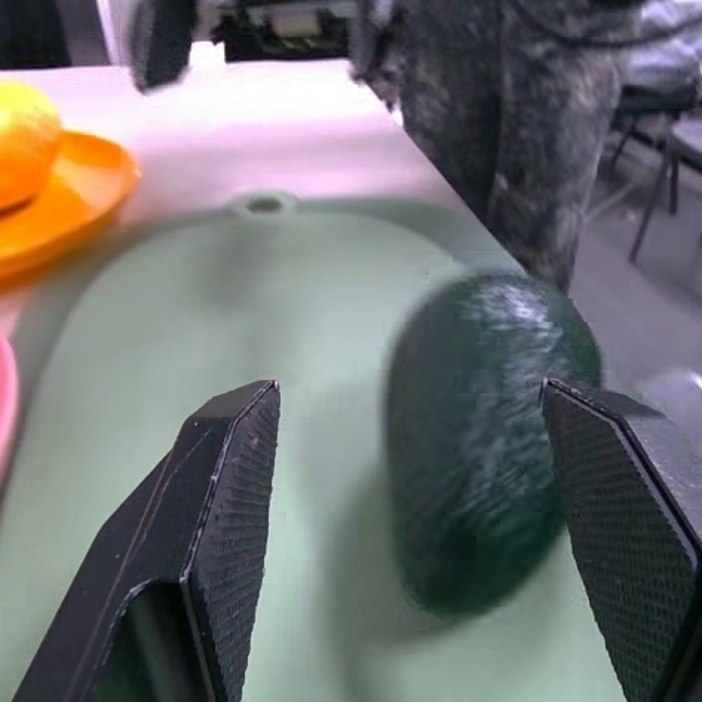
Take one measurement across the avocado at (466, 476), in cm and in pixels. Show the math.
Physical size ≈ 8.7 cm
Opposite edges: (431, 608), (522, 275)
Size in the image = sqrt((522 - 431)^2 + (608 - 275)^2) = 345 px
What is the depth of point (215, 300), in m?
0.241
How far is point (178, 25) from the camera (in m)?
0.214
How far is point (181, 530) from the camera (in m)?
0.064
